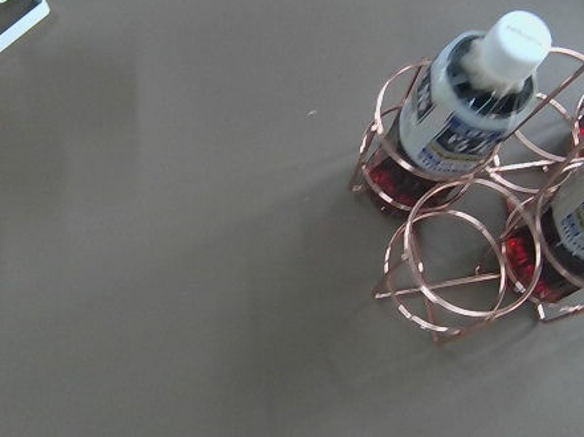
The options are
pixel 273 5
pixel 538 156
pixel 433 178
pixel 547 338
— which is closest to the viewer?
pixel 433 178

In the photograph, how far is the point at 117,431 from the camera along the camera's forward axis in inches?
16.94

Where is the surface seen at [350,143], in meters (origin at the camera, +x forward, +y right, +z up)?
(0.516, 0.049, 0.063)

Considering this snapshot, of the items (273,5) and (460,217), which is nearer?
(460,217)

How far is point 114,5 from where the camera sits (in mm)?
545

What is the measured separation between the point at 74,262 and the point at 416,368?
0.265m

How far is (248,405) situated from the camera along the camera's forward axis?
440 millimetres

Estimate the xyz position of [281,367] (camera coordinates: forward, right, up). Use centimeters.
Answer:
(45.1, -0.7, -10.9)

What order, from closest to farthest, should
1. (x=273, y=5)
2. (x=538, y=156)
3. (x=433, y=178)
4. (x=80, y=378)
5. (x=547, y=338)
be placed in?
(x=433, y=178), (x=80, y=378), (x=547, y=338), (x=538, y=156), (x=273, y=5)

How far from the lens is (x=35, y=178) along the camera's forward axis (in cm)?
48.8

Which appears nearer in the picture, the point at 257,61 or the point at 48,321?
the point at 48,321

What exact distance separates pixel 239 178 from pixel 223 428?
19.0cm

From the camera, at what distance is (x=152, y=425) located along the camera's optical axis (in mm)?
433

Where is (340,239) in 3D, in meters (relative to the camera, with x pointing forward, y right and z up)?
(0.487, 0.039, -0.016)

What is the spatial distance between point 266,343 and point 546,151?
0.292 meters

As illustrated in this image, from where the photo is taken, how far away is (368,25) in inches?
21.93

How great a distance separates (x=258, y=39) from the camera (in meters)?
0.544

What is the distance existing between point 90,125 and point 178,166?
0.078 meters

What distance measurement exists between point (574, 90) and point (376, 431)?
0.352m

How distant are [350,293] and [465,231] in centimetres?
11.0

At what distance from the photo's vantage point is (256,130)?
1.686 feet

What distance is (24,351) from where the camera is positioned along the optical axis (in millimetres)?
445

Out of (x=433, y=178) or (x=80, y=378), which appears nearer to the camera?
(x=433, y=178)
